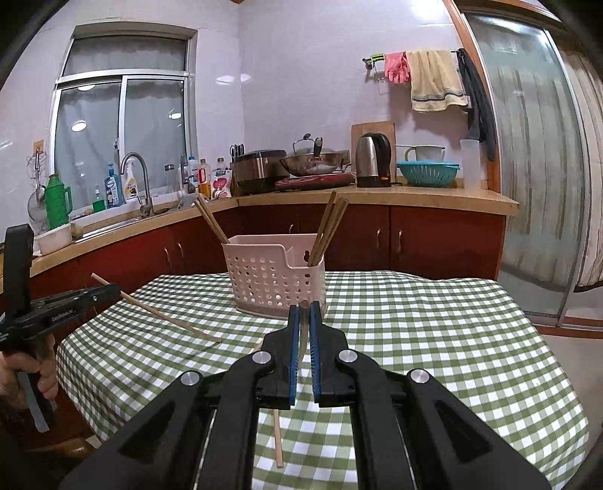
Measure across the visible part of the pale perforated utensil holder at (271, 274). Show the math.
Actual size ≈ 15.7 cm
Edge pixels: (272, 234), (276, 317)
Apparent size = √((276 − 272)² + (317 − 234)²) = 83 px
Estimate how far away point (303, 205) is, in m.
0.86
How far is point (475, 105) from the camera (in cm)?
66.6
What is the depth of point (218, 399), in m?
0.06
